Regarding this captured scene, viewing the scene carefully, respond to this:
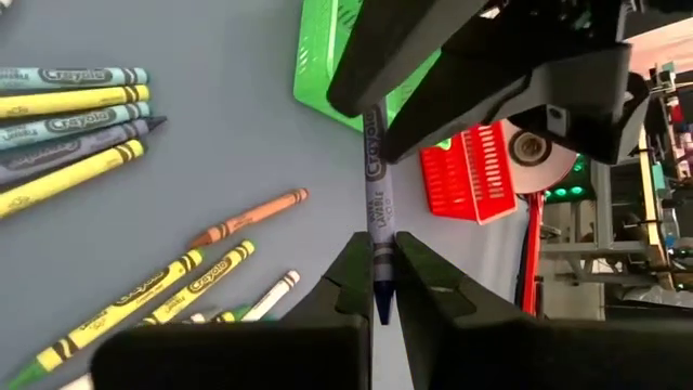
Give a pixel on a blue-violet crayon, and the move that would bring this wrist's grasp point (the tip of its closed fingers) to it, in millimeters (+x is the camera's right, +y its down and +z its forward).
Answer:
(375, 185), offset (-1, -21, 4)

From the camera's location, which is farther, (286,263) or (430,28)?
(286,263)

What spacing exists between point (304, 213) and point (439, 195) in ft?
0.559

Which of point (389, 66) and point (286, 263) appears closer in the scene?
point (389, 66)

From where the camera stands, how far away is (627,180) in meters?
2.677

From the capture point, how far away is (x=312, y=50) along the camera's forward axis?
0.823 ft

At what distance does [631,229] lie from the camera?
250.9cm

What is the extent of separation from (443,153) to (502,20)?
0.791 feet

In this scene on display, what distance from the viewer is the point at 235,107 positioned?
235 mm

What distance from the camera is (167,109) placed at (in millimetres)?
203

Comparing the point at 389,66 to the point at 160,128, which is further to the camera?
the point at 160,128

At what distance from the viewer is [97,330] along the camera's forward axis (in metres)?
0.160

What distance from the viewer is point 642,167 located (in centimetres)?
264.8

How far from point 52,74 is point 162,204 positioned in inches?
3.01

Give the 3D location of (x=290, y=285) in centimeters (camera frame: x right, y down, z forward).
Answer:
(-3.8, 6.3, 23.9)

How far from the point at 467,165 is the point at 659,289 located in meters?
2.982

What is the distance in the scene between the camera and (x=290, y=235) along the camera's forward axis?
0.253 meters

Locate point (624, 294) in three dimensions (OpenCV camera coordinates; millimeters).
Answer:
(2076, 760, 2619)
